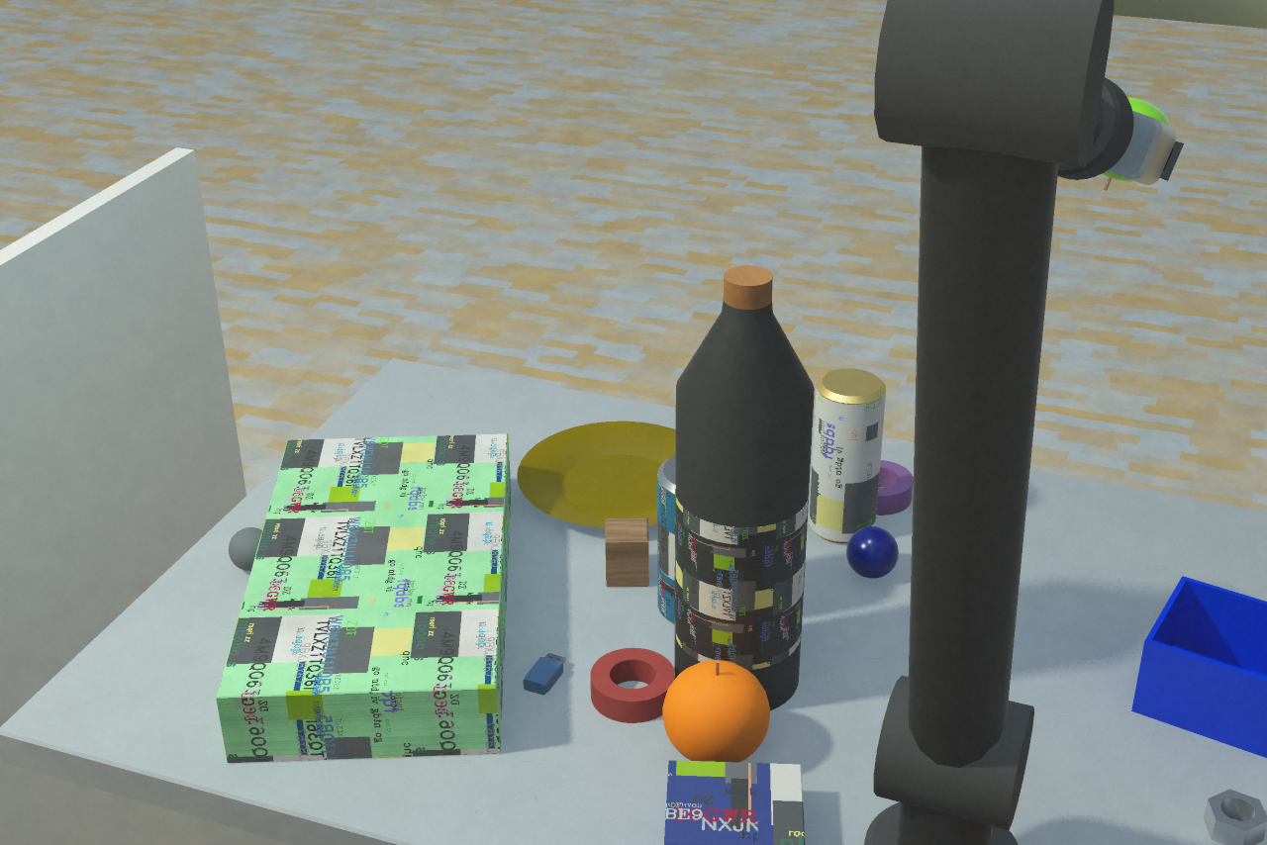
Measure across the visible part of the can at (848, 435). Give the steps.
Actual size ≈ 14.0 cm
Edge pixels: (842, 542), (852, 368)
Apparent size = √((852 - 842)² + (542 - 368)²) = 174 px
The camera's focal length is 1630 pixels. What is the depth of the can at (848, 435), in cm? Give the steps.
Distance from the camera = focal length · actual size / apparent size = 1630 · 14.0 / 174 = 131.1 cm
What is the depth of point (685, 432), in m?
1.03
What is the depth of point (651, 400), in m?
3.05
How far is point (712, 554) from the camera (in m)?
1.06
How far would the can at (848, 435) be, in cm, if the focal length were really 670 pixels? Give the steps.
Distance from the camera = focal length · actual size / apparent size = 670 · 14.0 / 174 = 53.9 cm
